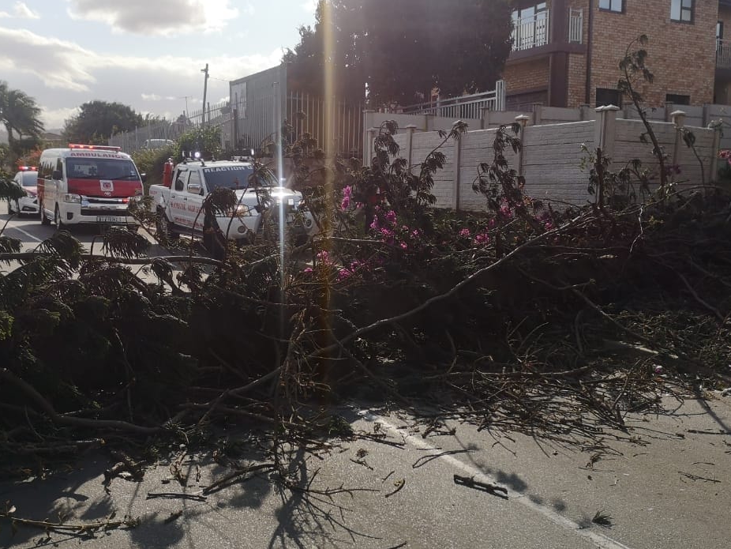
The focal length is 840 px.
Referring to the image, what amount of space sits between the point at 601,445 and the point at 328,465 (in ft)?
6.38

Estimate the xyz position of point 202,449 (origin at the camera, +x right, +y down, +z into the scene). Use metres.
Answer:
(-1.12, 1.20, 5.70)

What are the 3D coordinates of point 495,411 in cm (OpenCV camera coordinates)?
(102, 108, 653)

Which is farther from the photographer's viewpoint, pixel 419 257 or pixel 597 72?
pixel 597 72

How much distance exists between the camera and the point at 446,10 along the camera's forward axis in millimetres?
29536

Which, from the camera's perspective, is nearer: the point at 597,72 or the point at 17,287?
the point at 17,287

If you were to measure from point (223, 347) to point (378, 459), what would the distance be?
194 centimetres

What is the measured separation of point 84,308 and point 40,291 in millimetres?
321

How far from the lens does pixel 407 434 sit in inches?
240

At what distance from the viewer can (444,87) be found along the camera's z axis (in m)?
30.4

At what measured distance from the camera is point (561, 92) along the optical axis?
3204 cm

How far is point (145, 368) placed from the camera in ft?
20.3

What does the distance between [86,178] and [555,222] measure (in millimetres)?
16356

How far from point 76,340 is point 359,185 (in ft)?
15.0

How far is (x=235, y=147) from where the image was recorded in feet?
106

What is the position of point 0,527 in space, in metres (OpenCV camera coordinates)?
(-1.91, 1.32, 4.35)

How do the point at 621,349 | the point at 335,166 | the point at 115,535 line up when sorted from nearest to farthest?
the point at 115,535
the point at 621,349
the point at 335,166

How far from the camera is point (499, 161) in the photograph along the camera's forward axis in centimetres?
1081

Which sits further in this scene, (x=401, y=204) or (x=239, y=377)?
(x=401, y=204)

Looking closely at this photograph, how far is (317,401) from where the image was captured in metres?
6.84

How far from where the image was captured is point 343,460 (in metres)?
5.51

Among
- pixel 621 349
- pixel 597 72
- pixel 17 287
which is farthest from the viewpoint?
pixel 597 72

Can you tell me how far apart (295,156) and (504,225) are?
2.41 meters
